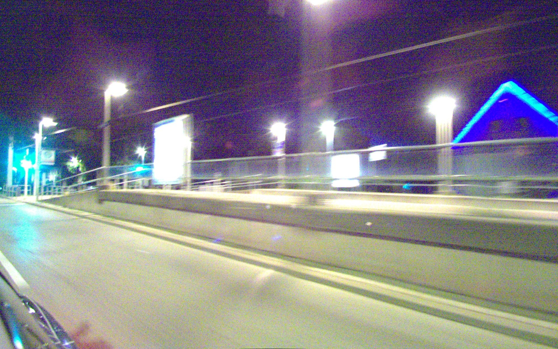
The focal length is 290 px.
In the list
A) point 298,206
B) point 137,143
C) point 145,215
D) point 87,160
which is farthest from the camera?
point 87,160

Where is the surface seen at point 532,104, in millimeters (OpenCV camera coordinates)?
(24588, -6364, 27651)

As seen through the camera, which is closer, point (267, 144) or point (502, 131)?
point (502, 131)

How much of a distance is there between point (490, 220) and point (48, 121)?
79.6ft

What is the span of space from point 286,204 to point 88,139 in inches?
2857

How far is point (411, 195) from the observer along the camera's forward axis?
12143 millimetres

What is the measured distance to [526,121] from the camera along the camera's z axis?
92.1 ft

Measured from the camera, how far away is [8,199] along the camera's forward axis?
1970cm

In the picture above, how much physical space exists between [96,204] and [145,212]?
433 cm

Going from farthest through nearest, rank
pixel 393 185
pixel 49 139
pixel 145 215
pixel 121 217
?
pixel 49 139
pixel 393 185
pixel 121 217
pixel 145 215

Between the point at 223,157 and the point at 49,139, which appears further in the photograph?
the point at 49,139

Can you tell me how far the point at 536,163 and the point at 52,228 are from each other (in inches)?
1437

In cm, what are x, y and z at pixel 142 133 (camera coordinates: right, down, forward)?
(-2256, -658, 4934)

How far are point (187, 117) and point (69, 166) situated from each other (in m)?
68.5

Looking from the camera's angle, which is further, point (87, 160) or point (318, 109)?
point (87, 160)

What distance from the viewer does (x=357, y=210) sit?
430 cm

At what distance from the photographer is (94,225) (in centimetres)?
912

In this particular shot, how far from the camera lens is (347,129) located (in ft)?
147

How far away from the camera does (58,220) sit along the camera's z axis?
10298 mm

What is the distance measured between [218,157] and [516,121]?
33331mm

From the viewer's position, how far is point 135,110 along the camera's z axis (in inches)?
1892

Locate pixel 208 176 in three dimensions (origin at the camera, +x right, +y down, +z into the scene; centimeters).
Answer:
(-162, 8, 714)

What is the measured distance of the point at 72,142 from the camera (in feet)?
204
